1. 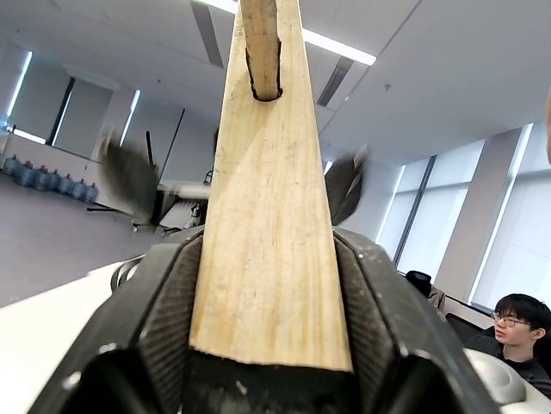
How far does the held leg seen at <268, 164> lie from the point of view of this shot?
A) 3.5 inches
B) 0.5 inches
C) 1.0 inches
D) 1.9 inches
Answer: A
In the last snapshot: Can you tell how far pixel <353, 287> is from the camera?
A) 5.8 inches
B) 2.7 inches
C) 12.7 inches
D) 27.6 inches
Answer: B
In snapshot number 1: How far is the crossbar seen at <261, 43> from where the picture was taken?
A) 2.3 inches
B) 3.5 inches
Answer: B
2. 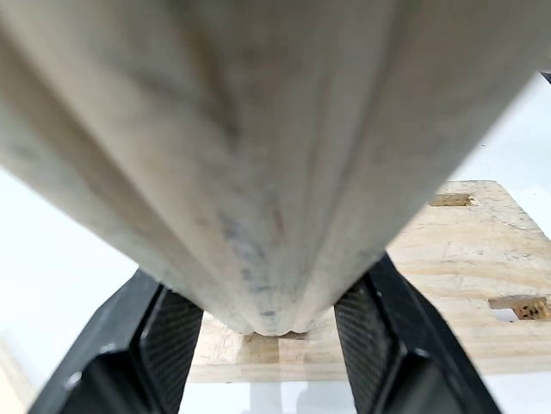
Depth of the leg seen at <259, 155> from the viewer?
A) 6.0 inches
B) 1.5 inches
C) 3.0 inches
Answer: B
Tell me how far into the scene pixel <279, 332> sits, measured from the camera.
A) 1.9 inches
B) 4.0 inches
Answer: B
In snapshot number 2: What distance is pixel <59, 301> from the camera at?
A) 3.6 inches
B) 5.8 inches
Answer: B
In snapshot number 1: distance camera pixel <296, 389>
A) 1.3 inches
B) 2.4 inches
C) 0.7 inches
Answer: B
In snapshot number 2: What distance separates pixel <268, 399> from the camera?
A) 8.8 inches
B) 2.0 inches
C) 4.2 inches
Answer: C
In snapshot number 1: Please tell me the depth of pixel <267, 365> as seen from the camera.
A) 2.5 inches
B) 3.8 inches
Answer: A
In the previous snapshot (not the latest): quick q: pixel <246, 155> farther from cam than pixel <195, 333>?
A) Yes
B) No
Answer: A
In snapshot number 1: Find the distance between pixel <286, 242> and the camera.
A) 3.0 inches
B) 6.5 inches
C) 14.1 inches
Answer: A
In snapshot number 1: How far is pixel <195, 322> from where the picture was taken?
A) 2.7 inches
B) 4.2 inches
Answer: A
